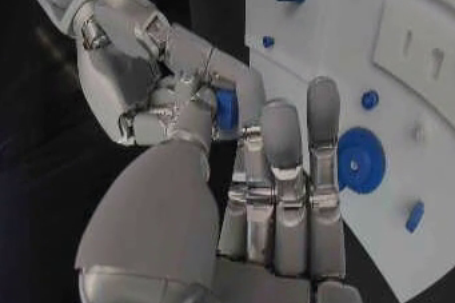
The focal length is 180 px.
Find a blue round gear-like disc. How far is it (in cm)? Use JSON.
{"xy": [359, 159], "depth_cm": 14.9}
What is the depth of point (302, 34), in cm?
17.9
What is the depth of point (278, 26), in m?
0.21
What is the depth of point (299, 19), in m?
0.17
